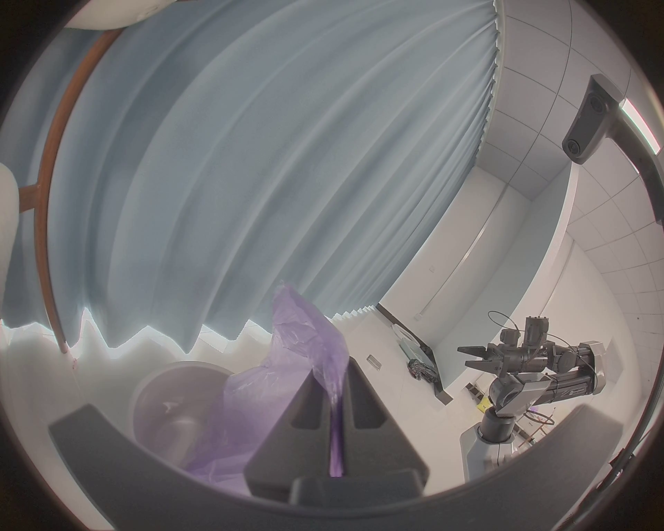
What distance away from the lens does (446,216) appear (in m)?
2.215

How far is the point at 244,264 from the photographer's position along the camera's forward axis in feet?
1.515

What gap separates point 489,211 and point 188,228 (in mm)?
3104

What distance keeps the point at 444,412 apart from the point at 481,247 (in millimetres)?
2096

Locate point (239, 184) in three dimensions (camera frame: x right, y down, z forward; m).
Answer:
(-0.173, -0.152, 0.295)

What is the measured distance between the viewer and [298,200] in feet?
1.450

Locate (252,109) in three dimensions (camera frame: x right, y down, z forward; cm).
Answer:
(-14.5, -28.7, 24.5)

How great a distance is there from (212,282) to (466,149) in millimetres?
2091

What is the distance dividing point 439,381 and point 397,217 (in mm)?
1497

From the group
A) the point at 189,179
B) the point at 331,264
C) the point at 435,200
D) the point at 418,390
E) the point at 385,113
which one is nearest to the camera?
the point at 189,179

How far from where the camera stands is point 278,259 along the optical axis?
48.5cm

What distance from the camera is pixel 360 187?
605 millimetres

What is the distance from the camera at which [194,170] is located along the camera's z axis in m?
0.245

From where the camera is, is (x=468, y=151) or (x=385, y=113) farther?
(x=468, y=151)

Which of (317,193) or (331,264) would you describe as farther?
(331,264)

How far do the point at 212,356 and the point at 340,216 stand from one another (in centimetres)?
67.6

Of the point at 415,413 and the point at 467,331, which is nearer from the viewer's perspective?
the point at 415,413

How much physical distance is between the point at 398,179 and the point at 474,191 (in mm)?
2312

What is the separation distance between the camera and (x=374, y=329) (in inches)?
67.00

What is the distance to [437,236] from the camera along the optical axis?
2256mm

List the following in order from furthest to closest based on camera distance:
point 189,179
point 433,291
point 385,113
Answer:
1. point 433,291
2. point 385,113
3. point 189,179

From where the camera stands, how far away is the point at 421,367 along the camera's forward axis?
4.280ft

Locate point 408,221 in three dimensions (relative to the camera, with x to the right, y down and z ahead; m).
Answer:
(0.542, -0.309, 1.176)
